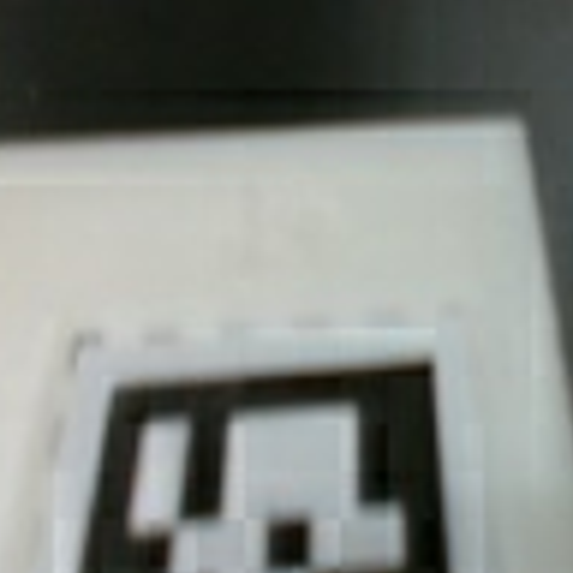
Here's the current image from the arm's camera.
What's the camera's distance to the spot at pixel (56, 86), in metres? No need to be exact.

0.13 m.

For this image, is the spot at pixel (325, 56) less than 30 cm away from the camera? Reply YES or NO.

YES.

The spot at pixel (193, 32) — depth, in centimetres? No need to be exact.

13 cm.

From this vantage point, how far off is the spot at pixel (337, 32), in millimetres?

126 mm.

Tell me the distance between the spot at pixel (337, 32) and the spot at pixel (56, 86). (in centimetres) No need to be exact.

4 cm.

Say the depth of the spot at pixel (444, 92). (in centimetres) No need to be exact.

13 cm.

